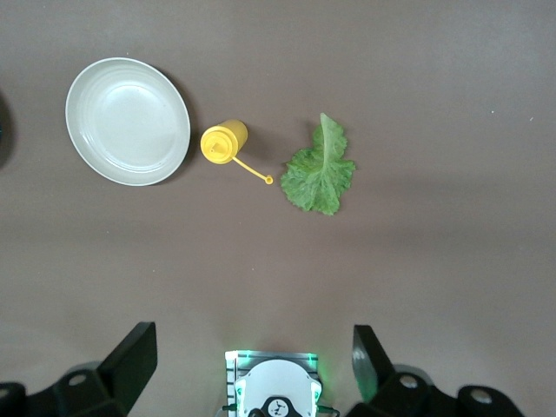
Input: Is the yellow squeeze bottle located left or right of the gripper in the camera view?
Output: left
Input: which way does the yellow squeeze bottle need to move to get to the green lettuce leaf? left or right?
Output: right
